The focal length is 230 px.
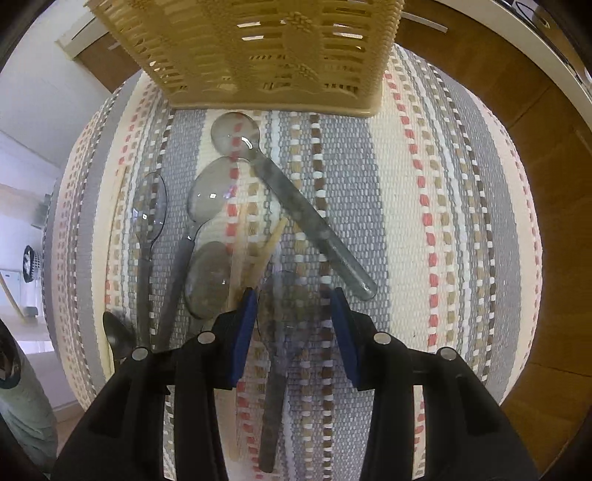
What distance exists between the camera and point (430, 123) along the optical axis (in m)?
0.137

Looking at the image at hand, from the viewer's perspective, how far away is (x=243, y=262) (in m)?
0.136

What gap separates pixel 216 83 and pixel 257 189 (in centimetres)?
8.8

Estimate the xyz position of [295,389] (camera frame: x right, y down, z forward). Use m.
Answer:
(0.000, 0.093, 0.121)

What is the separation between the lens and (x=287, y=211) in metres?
0.137

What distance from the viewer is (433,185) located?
13.0cm

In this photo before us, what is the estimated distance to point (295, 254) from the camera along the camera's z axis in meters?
0.133

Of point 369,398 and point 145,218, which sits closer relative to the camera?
point 369,398

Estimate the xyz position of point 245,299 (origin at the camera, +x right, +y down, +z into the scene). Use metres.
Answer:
(-0.024, 0.029, 0.108)

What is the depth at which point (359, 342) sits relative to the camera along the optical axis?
7.5cm

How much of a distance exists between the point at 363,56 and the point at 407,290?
0.454 feet

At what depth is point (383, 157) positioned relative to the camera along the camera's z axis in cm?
13.7

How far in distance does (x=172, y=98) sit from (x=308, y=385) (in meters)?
0.246

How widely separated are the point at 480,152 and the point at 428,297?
0.416 ft

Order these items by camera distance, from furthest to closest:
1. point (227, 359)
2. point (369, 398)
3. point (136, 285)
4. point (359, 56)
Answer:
point (136, 285)
point (369, 398)
point (359, 56)
point (227, 359)

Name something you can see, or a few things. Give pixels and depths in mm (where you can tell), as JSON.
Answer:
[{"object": "striped cloth", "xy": [426, 222], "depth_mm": 127}, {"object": "basket", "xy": [259, 48], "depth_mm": 94}, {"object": "small black spoon", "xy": [117, 335], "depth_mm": 122}, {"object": "clear grey spoon", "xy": [281, 333]}]

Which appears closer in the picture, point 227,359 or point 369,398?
point 227,359

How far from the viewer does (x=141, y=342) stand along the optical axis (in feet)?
0.443
